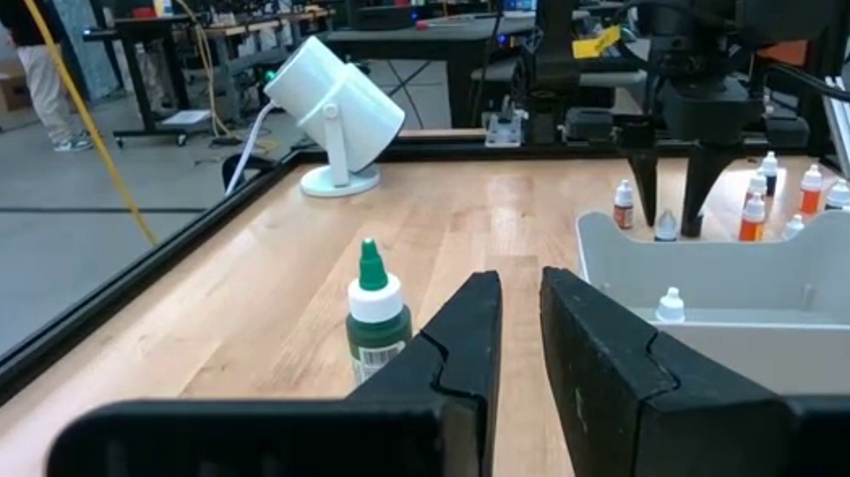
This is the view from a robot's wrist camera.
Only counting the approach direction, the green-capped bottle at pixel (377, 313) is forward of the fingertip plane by 0.127 m.
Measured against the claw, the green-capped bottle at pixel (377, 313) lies left.
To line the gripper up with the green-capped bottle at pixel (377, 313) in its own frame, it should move 0.055 m to the left and 0.091 m down.
